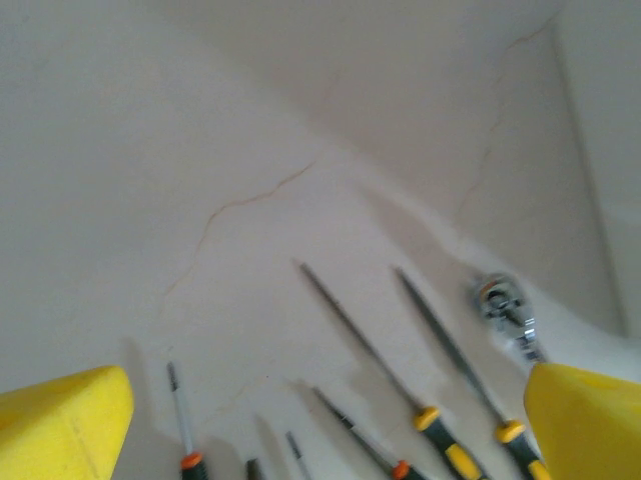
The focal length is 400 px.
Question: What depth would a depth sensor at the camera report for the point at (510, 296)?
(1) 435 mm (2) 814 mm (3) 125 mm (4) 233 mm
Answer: (4)

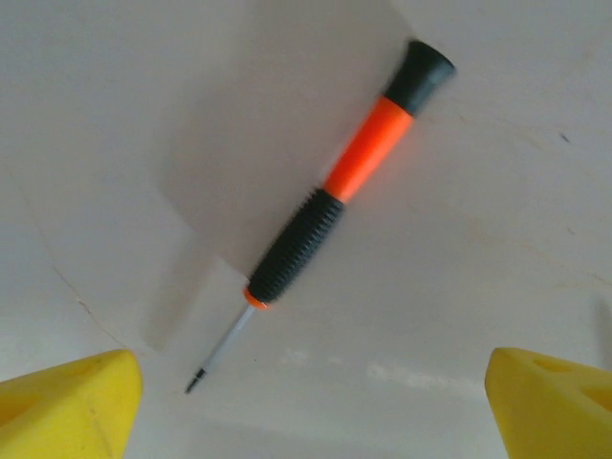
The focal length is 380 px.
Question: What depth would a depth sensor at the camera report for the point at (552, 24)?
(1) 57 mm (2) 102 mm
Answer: (2)

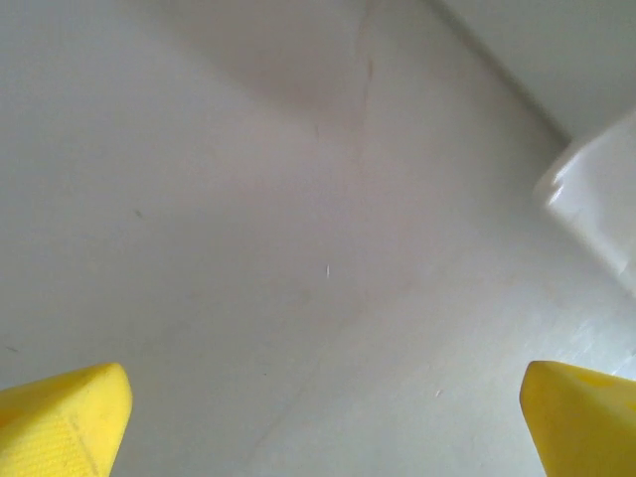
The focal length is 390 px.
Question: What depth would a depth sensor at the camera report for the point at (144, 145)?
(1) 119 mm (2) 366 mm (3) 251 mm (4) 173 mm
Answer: (1)

